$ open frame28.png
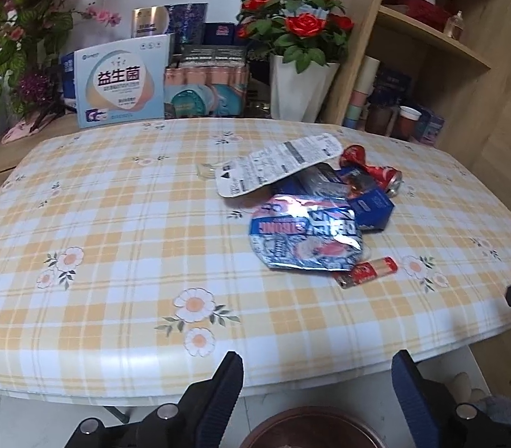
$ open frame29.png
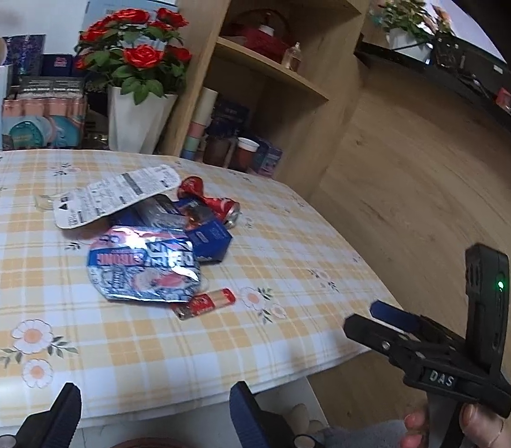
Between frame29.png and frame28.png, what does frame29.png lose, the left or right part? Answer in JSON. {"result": "left"}
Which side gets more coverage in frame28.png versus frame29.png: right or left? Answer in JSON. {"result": "left"}
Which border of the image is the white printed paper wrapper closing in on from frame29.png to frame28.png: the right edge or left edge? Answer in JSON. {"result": "right edge"}
